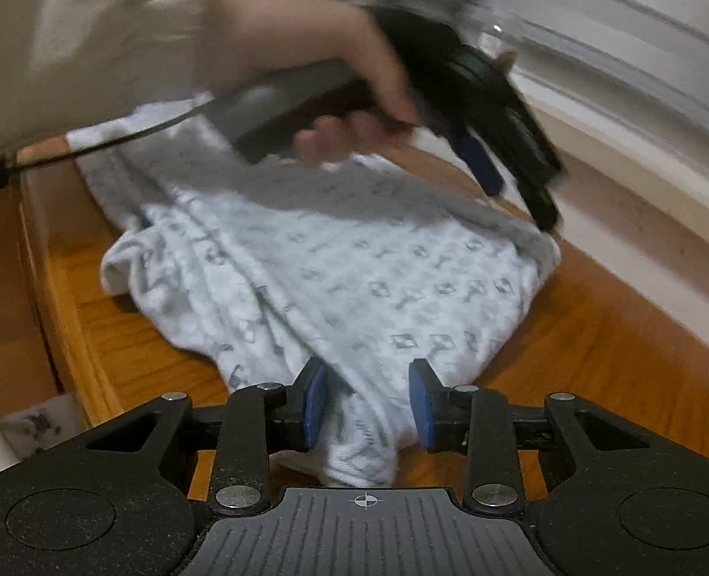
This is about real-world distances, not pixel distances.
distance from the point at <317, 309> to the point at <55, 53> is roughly 18cm
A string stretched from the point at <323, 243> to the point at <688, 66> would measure 46cm.
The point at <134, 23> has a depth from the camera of 17cm.
